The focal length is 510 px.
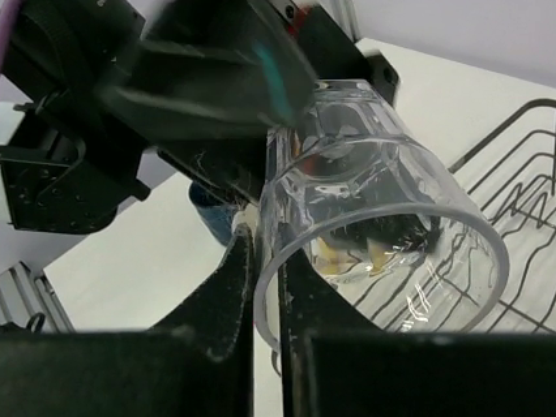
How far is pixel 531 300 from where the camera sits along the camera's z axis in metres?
0.504

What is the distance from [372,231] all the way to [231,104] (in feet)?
0.207

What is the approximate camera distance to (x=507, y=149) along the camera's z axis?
2.150ft

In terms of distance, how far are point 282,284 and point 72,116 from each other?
7.88 inches

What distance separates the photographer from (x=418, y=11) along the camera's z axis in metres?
0.831

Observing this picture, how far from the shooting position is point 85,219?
0.300 metres

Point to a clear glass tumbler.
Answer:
[383,209]

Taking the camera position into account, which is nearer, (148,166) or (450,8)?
(450,8)

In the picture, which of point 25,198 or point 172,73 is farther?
point 25,198

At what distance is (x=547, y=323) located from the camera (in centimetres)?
48.4

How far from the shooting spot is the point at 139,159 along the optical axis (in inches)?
11.37

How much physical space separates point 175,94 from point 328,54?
0.323 feet

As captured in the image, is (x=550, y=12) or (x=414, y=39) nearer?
(x=550, y=12)

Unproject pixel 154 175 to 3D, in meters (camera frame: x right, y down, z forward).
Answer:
(-0.212, -0.058, 0.875)

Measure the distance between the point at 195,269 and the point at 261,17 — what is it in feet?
1.808

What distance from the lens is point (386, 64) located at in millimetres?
242

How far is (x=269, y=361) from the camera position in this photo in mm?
551

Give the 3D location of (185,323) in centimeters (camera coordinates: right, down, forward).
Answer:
(-1.5, 1.8, 8.3)
